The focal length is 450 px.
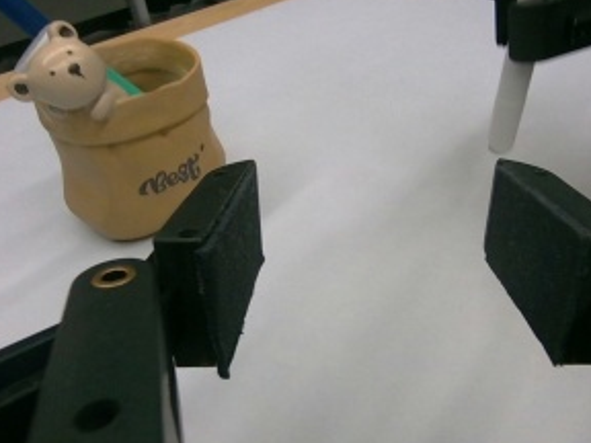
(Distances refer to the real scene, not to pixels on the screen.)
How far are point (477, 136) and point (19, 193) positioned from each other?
0.293 metres

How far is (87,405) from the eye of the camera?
0.057m

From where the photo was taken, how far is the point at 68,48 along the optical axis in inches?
7.17

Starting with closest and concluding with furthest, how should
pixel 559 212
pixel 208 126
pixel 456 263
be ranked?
1. pixel 559 212
2. pixel 456 263
3. pixel 208 126

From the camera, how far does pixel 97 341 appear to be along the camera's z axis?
0.220ft

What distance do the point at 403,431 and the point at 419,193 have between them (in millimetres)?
138

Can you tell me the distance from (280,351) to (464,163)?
16.9 cm

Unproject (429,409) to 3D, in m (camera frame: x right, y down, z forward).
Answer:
(0.052, 0.073, 0.168)

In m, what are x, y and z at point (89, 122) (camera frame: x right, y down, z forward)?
(-0.087, -0.042, 0.199)

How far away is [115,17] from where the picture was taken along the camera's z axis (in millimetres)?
1787

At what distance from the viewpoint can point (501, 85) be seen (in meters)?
0.176

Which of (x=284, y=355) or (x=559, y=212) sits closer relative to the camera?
(x=559, y=212)

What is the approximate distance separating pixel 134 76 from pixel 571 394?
26.4cm

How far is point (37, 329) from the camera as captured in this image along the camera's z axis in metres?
0.213

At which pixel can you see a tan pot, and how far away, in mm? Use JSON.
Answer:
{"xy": [130, 154], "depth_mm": 214}

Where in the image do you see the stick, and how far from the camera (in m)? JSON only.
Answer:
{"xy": [514, 101], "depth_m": 0.175}

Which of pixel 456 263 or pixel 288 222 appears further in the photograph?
pixel 288 222

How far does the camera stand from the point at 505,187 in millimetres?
81

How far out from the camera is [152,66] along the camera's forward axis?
0.254 metres
